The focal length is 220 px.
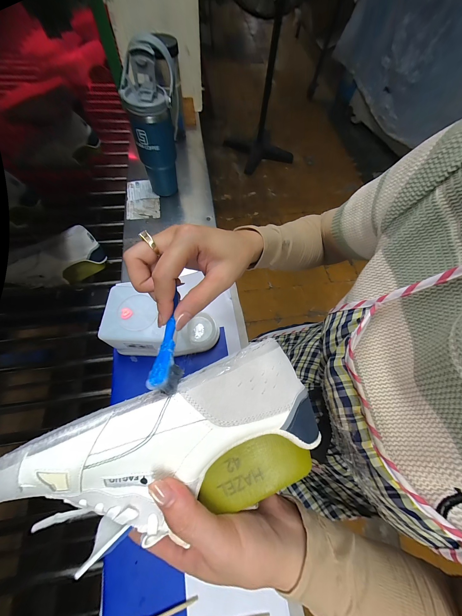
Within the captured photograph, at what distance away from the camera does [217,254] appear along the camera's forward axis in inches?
7.77

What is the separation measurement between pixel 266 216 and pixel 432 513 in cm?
169.7

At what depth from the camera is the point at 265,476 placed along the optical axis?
0.162 metres

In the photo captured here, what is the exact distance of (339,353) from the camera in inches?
8.48

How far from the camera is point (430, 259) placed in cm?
17.8

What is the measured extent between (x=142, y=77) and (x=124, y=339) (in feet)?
1.664

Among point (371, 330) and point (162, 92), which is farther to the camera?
point (162, 92)

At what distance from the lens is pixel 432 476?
0.499 ft

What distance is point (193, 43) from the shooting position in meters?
0.649

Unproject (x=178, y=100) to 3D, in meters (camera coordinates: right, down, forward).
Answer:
(-0.158, -0.621, 0.670)

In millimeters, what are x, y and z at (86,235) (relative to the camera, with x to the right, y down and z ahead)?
(-323, -162, 499)

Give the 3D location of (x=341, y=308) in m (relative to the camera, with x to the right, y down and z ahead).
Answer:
(0.121, 0.000, 0.245)

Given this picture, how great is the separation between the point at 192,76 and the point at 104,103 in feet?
1.405

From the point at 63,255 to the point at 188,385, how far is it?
0.488 metres

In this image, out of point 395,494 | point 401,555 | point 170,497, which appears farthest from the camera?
point 401,555

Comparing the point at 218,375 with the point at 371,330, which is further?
the point at 371,330

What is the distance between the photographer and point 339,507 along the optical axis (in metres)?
0.359

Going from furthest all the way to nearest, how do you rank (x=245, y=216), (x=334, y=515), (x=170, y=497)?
(x=245, y=216) > (x=334, y=515) > (x=170, y=497)

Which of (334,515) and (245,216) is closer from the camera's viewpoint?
(334,515)

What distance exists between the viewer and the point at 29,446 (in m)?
0.150

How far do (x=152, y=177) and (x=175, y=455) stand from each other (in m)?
0.646

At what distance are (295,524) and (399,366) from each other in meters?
0.154

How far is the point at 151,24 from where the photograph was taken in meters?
0.654
